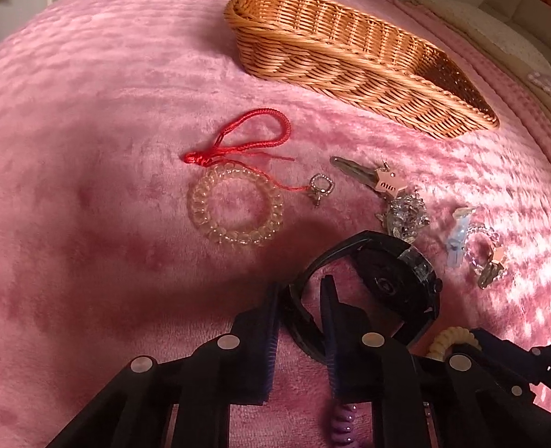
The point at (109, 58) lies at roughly 20 cm from the camera.
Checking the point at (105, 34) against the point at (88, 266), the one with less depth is the point at (88, 266).
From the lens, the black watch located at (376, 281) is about 13 cm away.
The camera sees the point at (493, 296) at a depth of 16 cm.
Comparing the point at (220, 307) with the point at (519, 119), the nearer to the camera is the point at (220, 307).
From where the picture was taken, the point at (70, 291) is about 10 cm away.
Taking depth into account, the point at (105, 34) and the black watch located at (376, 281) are 35 cm apart.
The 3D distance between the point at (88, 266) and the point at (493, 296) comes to 26 cm.
